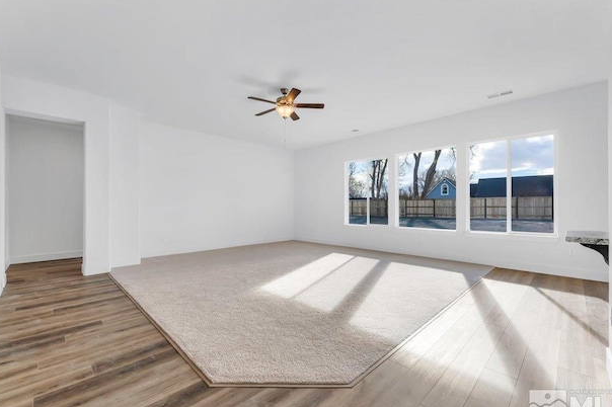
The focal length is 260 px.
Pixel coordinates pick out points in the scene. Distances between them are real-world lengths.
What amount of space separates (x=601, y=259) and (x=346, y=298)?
382 cm

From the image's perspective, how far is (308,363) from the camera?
6.21 feet

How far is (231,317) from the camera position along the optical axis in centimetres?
270

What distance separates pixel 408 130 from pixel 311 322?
16.0 ft

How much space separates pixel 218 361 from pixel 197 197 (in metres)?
5.07

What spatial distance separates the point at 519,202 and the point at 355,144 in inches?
148

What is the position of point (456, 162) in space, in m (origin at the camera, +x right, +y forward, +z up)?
(3.02, 5.24, 0.82)

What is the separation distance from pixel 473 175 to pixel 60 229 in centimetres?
859

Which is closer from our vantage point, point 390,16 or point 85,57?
point 390,16

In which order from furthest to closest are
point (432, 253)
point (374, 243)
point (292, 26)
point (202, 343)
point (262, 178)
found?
point (262, 178) > point (374, 243) > point (432, 253) > point (292, 26) > point (202, 343)

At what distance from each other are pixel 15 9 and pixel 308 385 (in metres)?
4.07

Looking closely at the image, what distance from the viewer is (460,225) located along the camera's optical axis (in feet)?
16.9

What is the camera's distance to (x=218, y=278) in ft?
13.3

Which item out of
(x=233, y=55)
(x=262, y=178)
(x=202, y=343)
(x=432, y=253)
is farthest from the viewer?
(x=262, y=178)

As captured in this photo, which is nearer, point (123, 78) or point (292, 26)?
point (292, 26)

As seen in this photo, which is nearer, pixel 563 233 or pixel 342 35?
pixel 342 35

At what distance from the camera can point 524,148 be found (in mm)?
4549

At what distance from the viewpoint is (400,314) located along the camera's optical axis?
2737 mm

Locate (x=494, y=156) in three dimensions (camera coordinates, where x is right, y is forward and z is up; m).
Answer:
(3.55, 4.90, 0.88)

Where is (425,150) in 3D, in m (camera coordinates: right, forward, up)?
(2.57, 5.66, 1.15)

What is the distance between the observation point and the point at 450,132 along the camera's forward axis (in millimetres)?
5256

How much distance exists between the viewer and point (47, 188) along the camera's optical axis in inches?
218

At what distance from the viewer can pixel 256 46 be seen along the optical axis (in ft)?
9.69
